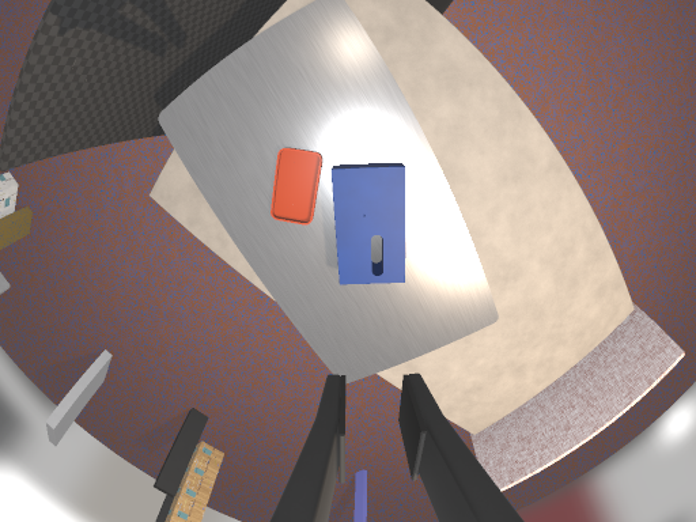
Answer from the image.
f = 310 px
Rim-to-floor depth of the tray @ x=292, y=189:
0.9 centimetres
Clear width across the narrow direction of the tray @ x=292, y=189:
6.2 centimetres
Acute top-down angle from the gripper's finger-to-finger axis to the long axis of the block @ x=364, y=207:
86°
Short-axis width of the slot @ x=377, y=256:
1.8 centimetres
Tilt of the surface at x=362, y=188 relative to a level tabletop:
0°
